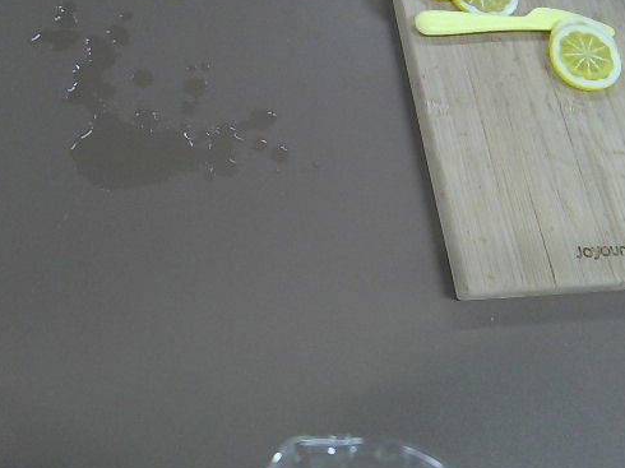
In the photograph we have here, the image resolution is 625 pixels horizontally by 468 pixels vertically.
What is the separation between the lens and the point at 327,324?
14.77 inches

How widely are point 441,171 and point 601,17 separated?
0.732ft

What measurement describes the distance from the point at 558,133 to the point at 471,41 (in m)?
0.098

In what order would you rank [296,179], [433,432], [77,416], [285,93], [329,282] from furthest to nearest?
[285,93], [296,179], [329,282], [433,432], [77,416]

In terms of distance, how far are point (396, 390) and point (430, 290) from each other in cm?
7.3

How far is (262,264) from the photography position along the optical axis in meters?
0.385

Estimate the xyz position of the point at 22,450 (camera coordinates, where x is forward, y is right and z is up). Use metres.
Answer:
(0.317, -0.159, -0.119)

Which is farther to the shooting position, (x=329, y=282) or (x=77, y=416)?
(x=329, y=282)

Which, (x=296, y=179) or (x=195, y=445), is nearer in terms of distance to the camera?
(x=195, y=445)

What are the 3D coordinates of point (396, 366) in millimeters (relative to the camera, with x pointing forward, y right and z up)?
(371, 53, -84)

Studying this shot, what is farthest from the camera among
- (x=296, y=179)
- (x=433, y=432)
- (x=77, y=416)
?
(x=296, y=179)

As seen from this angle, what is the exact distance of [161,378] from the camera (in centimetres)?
34.5

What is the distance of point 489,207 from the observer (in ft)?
1.348

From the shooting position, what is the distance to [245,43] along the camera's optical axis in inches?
17.96

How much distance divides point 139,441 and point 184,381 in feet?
0.134

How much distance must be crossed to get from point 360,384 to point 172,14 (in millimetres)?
310

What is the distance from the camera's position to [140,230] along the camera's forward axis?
0.381 meters

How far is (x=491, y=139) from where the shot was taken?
434 mm

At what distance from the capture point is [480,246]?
397 mm

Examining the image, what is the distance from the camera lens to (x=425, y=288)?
39.6 centimetres

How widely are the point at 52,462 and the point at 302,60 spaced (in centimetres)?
32.4

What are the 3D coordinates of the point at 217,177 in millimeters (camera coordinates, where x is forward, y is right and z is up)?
(405, -65, 39)

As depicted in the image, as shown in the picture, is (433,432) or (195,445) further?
(433,432)
